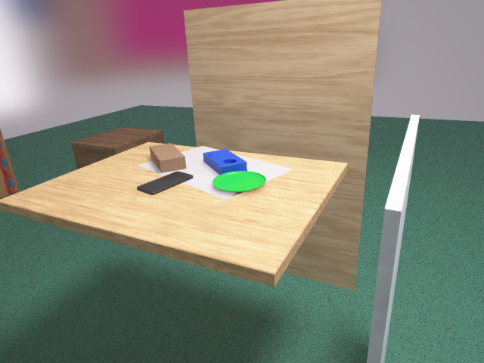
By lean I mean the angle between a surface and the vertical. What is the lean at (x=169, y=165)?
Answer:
~0 degrees
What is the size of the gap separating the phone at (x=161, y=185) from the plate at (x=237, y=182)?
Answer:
~0.07 m
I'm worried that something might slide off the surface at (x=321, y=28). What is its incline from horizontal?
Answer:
~90 degrees
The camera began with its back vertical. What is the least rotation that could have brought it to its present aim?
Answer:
~22 degrees
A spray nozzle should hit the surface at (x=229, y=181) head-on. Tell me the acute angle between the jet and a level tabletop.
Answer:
~90 degrees
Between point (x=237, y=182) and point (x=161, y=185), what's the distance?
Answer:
~0.21 m
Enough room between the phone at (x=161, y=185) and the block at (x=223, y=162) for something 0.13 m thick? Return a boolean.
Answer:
false
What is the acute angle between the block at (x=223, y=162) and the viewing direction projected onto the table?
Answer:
~24 degrees
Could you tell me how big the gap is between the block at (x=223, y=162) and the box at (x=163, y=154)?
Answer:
~0.07 m
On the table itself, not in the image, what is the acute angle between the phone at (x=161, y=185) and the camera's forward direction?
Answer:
~40 degrees
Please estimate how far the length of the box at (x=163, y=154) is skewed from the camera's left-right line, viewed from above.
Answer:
~66 degrees
